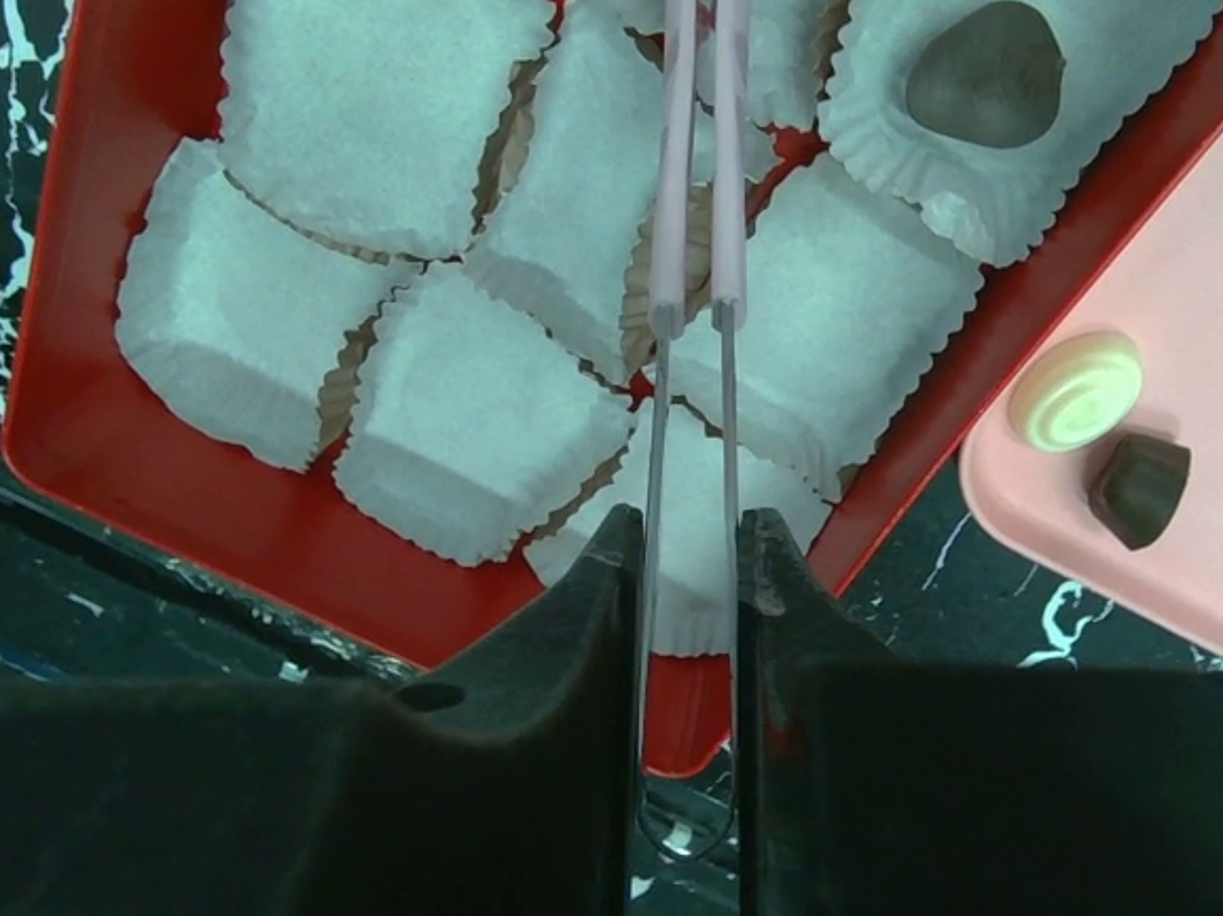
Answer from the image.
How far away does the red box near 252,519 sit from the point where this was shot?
About 10.1 in from the camera.
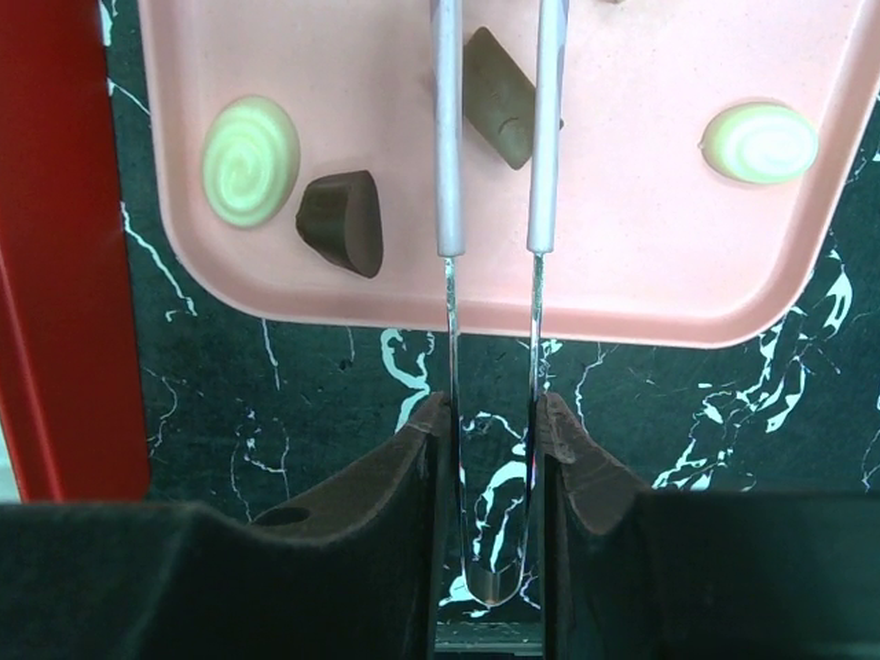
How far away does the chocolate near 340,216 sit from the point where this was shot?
About 6.6 in from the camera.
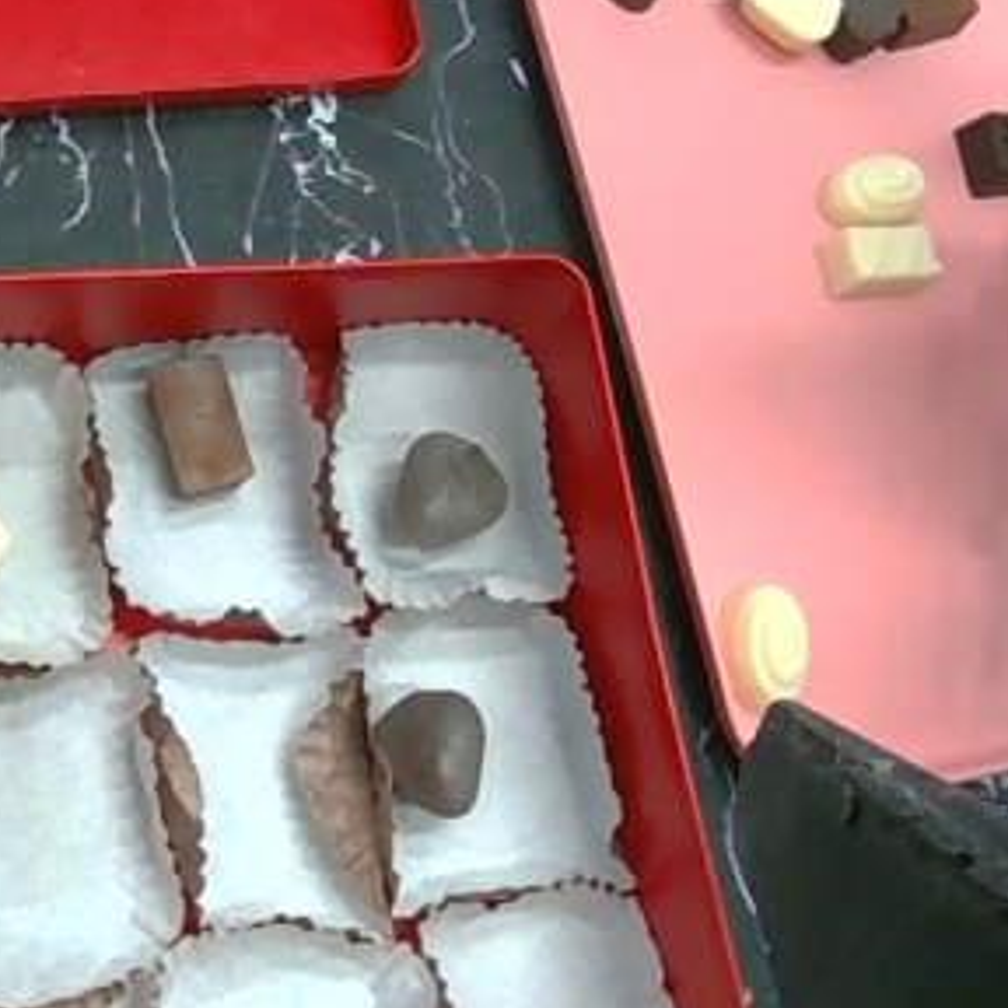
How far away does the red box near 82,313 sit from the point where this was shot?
About 15.3 in from the camera.
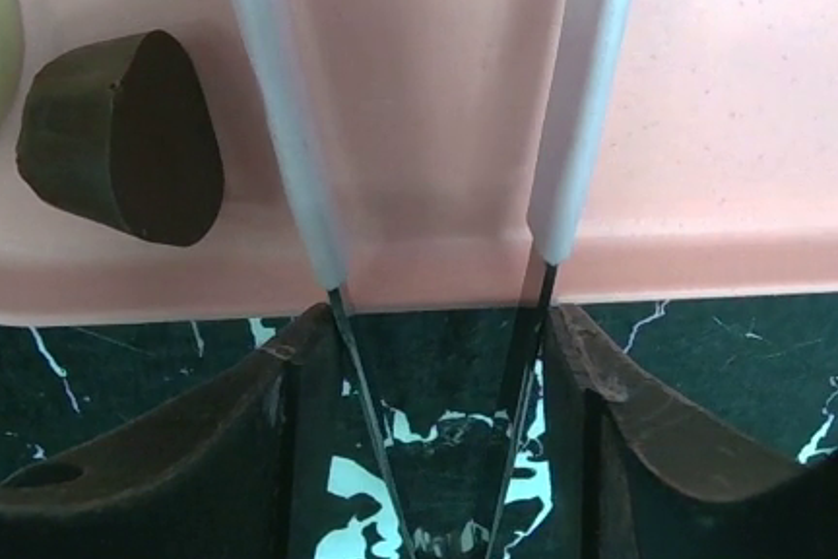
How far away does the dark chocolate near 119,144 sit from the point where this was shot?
About 4.4 in from the camera.
